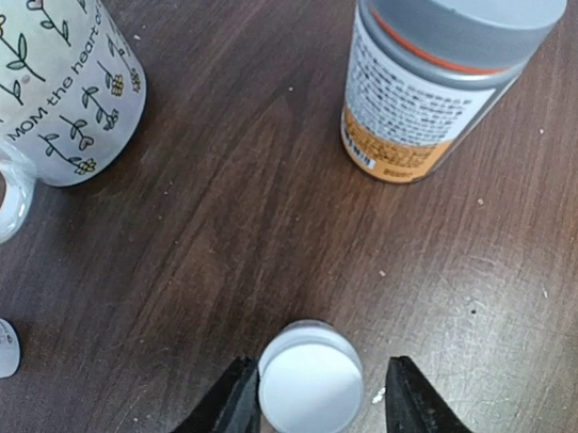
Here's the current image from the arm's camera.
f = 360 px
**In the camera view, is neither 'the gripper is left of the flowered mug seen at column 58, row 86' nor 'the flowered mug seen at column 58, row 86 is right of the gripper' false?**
no

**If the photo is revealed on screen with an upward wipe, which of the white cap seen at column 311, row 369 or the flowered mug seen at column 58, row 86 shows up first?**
the white cap

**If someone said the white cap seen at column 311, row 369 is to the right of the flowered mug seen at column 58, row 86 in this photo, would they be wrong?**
no

